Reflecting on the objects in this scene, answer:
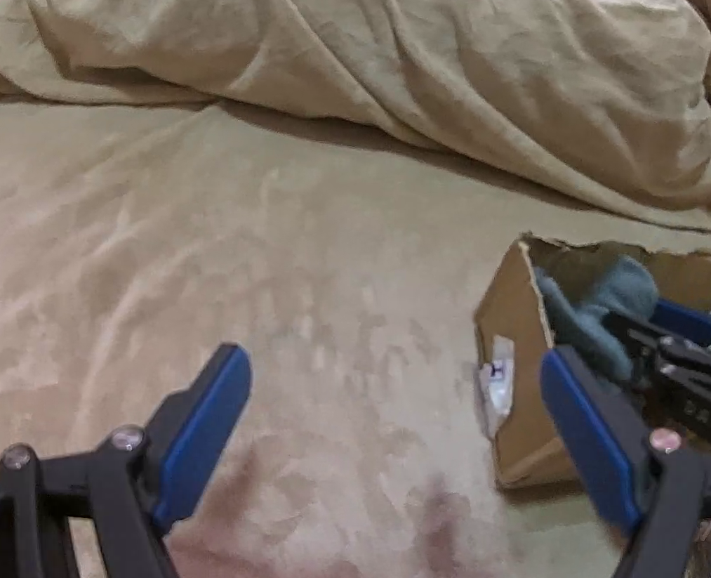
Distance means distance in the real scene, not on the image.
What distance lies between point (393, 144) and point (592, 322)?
0.244 m

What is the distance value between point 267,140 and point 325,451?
10.02 inches

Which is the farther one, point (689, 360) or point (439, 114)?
point (439, 114)

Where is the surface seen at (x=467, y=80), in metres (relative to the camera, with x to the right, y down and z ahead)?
(0.088, -0.166, 0.308)

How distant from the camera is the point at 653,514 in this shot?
0.182 ft

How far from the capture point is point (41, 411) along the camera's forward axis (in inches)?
6.94

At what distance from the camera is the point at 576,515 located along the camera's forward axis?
0.183 metres

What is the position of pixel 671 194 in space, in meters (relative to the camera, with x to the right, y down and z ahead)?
(0.325, -0.090, 0.351)

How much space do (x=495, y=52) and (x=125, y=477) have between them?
34.7 centimetres

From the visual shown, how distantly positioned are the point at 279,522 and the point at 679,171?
0.441 m

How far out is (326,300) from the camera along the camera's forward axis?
254 mm

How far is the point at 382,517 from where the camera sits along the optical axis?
180mm

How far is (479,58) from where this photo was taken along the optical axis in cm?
29.4

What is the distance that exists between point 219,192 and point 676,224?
44.7 centimetres

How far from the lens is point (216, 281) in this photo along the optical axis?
250 mm

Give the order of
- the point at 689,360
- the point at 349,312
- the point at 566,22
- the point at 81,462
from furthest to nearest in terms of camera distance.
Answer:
1. the point at 566,22
2. the point at 349,312
3. the point at 689,360
4. the point at 81,462

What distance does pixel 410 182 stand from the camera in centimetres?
33.4

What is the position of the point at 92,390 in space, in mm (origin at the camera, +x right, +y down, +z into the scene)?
(-138, 57, 192)

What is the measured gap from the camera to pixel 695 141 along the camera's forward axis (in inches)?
11.88

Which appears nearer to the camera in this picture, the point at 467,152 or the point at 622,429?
the point at 622,429

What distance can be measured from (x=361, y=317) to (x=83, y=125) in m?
0.316

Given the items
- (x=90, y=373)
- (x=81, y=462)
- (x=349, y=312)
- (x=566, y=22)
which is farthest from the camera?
(x=566, y=22)
